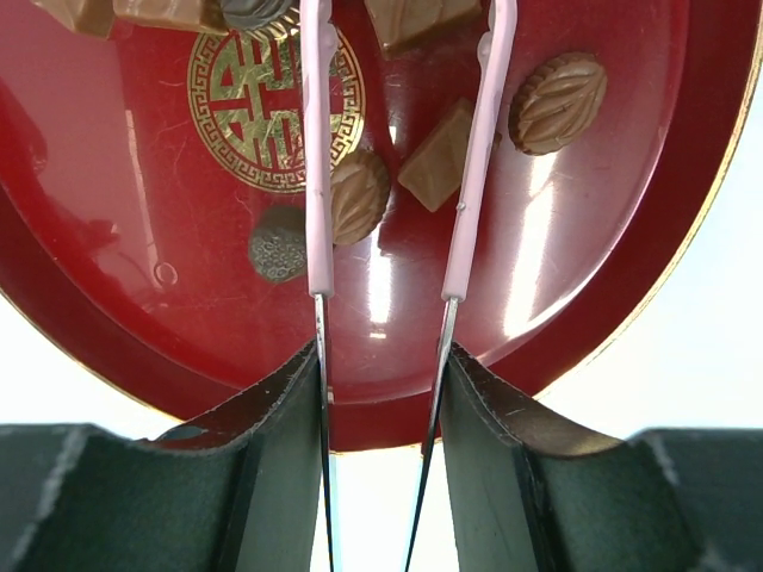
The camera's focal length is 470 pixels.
- Which side of the brown chunk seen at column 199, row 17 do I nudge, right or left, so it ends up closer to the middle of the image?
- Left
- If this photo were placed immediately to the left of another photo, would the brown chunk be closer to the join than to this photo's outer edge?
- No
- For the plate seen at column 149, row 145 to come late in a sideways sweep across the picture, which side should the sweep start on, left or right?
- Right
